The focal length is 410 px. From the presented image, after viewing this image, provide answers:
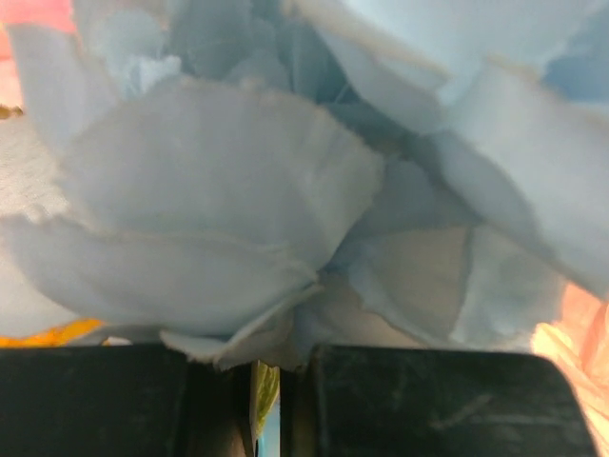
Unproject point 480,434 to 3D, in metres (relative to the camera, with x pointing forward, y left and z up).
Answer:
(0.031, -0.013, -0.015)

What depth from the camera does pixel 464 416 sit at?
3.2 cm

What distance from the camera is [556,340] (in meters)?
0.462

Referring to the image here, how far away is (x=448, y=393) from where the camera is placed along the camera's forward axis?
33 mm

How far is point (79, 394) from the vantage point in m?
0.030

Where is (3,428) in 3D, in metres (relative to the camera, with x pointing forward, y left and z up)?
(0.029, 0.023, -0.015)

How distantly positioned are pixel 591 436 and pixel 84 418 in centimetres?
3.8

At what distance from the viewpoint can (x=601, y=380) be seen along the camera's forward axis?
1.454ft

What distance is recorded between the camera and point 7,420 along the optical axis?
0.030m

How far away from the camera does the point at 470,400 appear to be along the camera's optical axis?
0.033 m

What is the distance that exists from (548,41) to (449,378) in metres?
0.050

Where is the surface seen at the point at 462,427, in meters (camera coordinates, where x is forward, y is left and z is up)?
(0.031, -0.012, -0.015)

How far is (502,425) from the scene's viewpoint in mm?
32

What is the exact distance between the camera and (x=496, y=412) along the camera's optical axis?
3.2 cm
